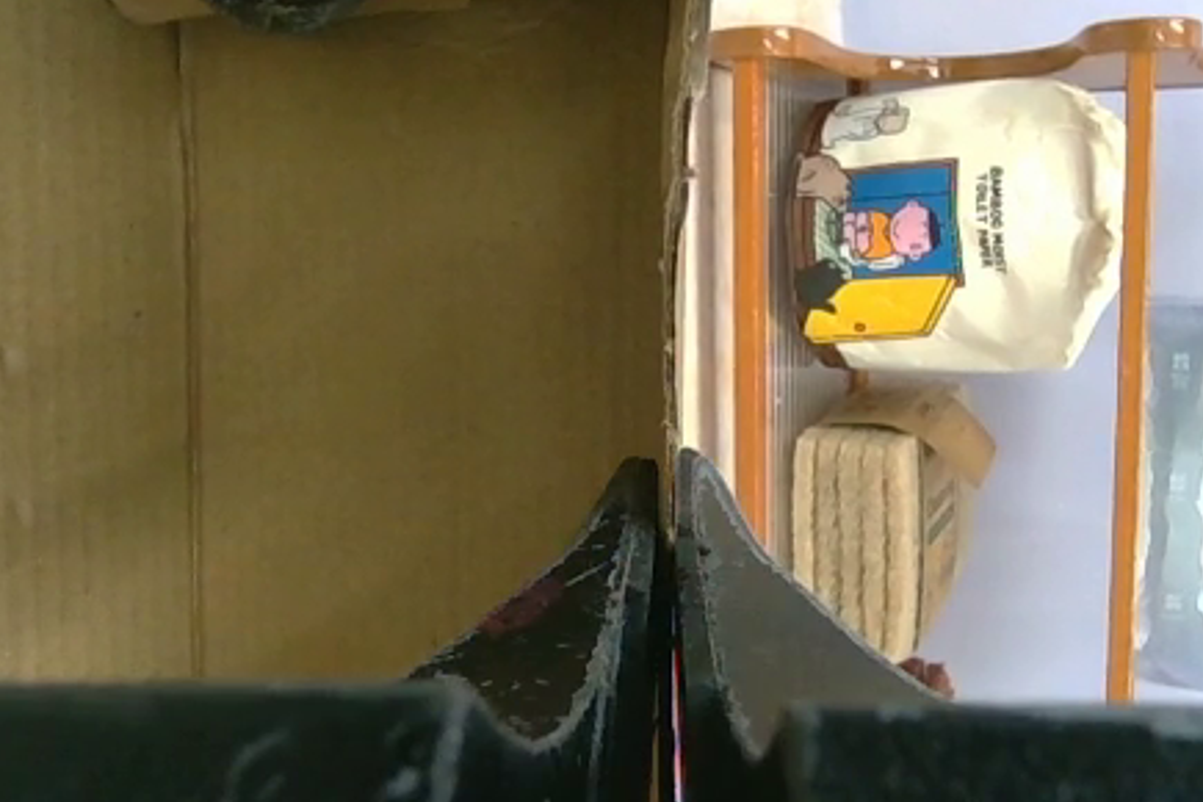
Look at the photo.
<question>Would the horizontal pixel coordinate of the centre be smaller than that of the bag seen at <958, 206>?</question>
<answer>yes</answer>
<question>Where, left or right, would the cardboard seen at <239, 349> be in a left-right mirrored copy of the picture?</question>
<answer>right</answer>
